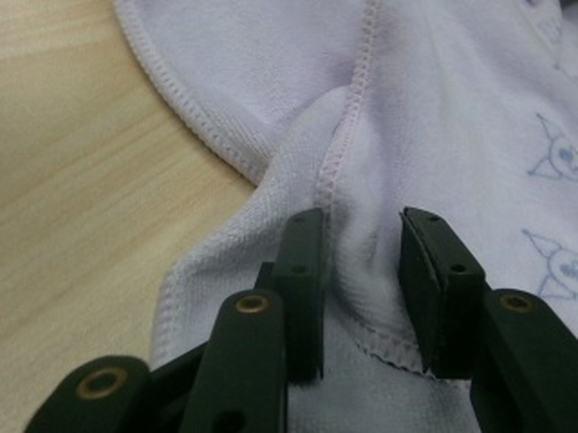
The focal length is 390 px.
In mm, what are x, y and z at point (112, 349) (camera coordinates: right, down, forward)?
(-41, 31, 95)

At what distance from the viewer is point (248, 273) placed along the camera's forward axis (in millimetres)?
94

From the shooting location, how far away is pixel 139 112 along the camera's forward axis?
0.425ft

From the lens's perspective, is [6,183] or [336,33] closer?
[6,183]

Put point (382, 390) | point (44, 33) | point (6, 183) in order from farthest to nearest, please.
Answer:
1. point (44, 33)
2. point (6, 183)
3. point (382, 390)

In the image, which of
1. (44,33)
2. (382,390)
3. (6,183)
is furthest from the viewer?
(44,33)

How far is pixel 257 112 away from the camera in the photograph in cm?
12.2

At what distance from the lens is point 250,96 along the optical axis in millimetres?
126

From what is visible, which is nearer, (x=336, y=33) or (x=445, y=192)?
(x=445, y=192)

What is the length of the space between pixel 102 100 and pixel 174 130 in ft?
0.086

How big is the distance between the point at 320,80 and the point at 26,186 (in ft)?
0.312

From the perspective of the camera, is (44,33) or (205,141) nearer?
(205,141)

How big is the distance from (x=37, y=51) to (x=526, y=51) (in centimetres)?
19.6

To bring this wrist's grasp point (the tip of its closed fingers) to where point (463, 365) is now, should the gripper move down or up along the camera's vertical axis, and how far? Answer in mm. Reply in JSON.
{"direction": "down", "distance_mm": 23}

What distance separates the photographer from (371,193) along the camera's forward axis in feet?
0.348

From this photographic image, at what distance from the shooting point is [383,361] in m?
0.087

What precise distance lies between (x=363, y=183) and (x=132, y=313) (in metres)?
0.068

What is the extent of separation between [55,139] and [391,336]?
0.349ft

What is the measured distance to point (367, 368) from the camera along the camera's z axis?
0.283 ft

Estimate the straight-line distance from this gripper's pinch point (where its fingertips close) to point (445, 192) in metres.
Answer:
0.031

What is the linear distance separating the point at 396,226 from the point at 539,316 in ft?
0.149

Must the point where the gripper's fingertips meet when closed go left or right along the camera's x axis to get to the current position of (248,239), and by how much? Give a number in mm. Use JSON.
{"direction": "left", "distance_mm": 30}

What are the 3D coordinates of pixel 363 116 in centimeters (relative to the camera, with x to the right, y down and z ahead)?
(2.5, -3.3, 12.7)

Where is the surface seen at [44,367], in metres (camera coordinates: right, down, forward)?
(-0.053, 0.033, 0.090)

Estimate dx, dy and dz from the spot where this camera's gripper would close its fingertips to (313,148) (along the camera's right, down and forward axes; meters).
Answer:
(-0.013, -0.026, 0.001)

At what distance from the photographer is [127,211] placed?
0.112 metres

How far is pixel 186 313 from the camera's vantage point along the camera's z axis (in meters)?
0.086
